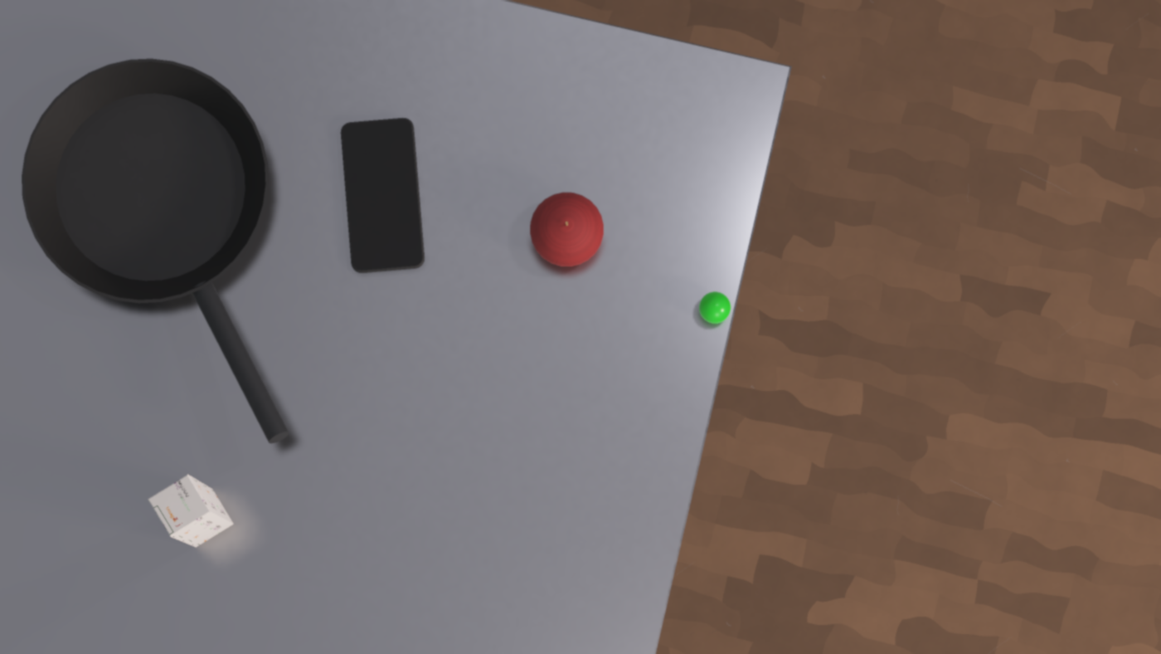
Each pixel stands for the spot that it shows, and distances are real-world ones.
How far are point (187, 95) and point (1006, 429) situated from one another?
1150 millimetres

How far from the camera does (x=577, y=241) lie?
3.194 metres

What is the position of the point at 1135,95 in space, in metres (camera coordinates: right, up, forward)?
(0.661, 0.275, 3.949)

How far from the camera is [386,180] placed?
3255mm

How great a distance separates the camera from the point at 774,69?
3.277 metres

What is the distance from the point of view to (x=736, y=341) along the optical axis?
391.5cm

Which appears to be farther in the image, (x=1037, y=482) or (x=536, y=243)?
(x=1037, y=482)

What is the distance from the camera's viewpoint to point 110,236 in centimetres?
325.2

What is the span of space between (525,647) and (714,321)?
0.366 metres

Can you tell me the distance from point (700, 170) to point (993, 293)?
2.501 ft

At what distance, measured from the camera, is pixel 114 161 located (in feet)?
10.698

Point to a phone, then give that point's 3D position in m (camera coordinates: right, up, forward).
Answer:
(382, 195), at (-0.194, 0.129, 3.253)

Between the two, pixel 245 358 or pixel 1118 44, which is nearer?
pixel 245 358

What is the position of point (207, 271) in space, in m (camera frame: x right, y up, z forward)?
(-0.363, 0.054, 3.227)

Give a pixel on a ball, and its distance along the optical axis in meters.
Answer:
(715,307), 3.219 meters

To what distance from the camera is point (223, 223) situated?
3254 millimetres

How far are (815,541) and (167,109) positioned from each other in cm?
103.4

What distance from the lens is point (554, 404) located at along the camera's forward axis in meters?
3.239

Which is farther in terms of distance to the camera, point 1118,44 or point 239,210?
point 1118,44
